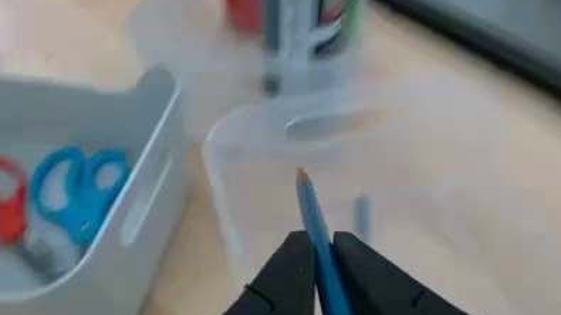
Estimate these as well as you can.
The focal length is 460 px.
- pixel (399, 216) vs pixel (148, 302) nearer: pixel (148, 302)
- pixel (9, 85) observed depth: 273 mm
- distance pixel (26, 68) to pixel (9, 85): 106 mm
